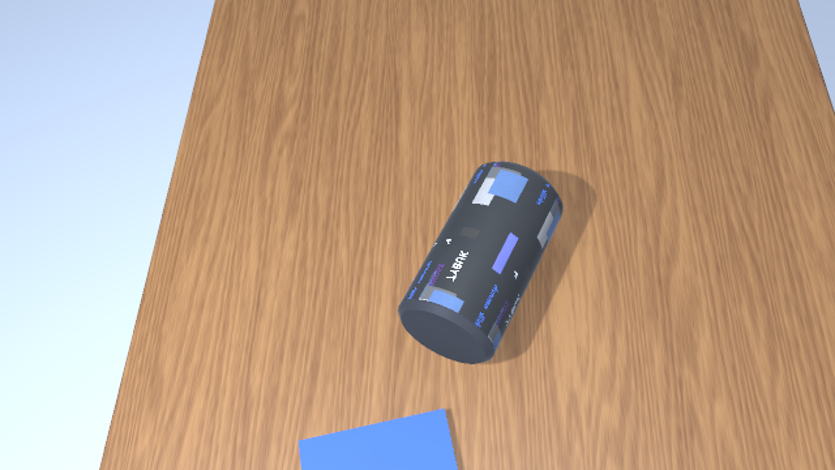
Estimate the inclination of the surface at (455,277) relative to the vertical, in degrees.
90

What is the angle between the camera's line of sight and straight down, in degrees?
35

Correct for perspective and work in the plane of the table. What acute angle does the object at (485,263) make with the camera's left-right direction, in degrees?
63

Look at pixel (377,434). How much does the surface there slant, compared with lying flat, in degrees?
0

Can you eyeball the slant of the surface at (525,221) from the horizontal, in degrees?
39

